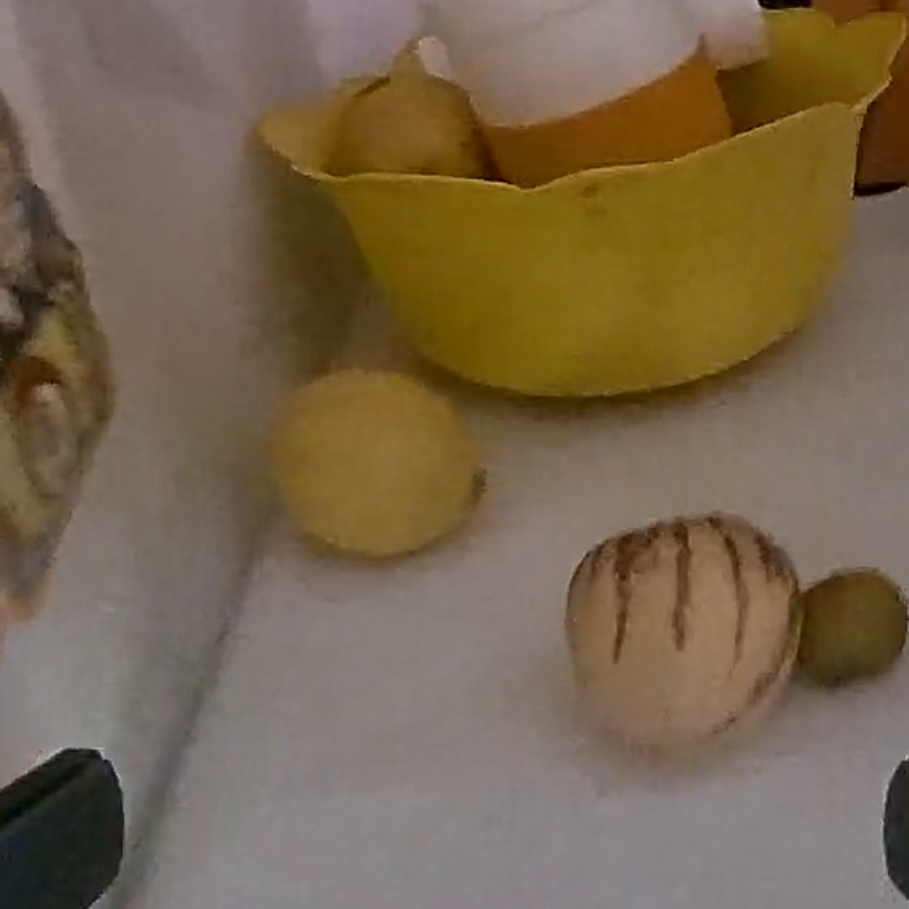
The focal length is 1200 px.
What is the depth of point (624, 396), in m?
0.383
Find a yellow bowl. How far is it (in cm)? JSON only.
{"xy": [604, 281], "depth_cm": 34.4}
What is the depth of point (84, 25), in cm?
27.2
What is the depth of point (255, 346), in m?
0.369
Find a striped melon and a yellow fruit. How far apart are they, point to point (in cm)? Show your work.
Striped melon: pixel (685, 609), depth ≈ 24.6 cm
Yellow fruit: pixel (372, 456), depth ≈ 32.4 cm
Gap across the image ≈ 8.0 cm
Depth gap = 32.4 − 24.6 = 7.8 cm
Straight-line distance = √(gap across the image² + depth gap²) = √(8.0² + 7.8²) = 11.2 cm
